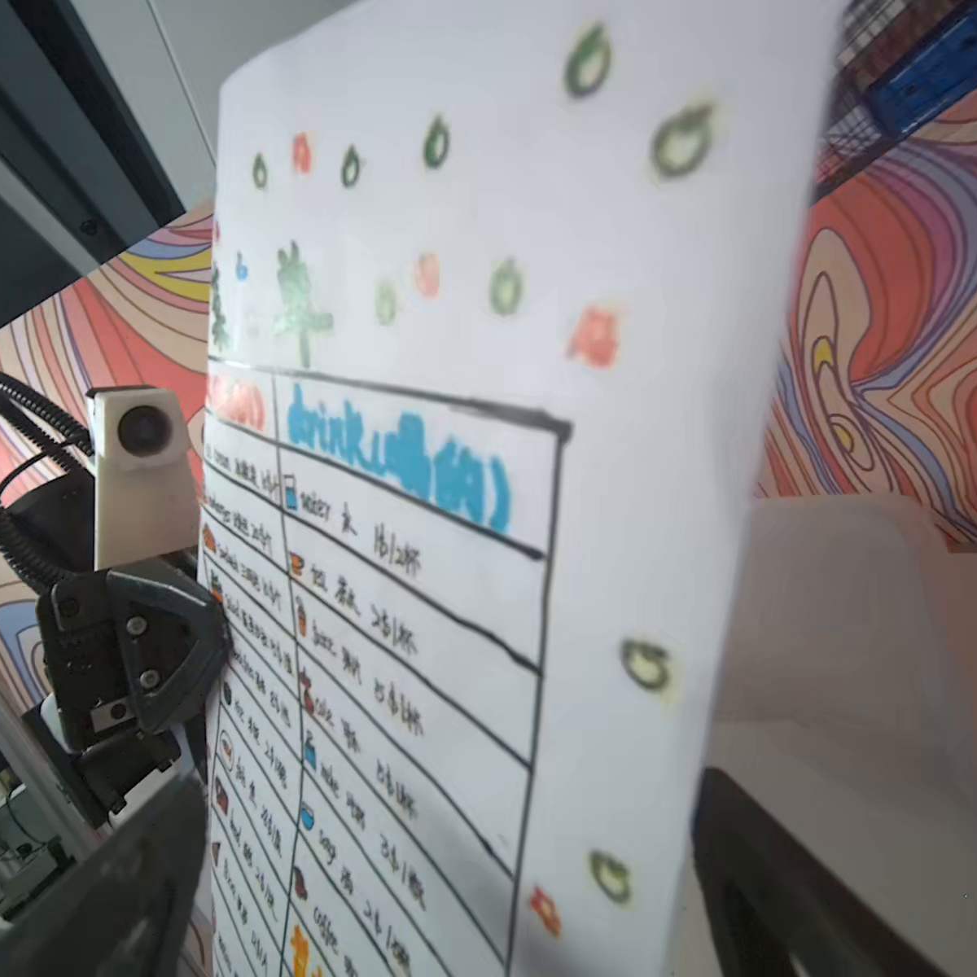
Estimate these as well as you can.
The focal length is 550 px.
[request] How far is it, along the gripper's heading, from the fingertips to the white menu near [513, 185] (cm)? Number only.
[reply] 1.4
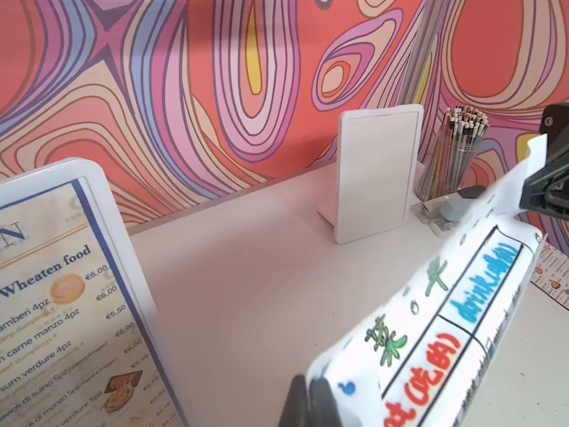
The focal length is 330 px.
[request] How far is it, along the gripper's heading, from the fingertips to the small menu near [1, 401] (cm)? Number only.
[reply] 6.1
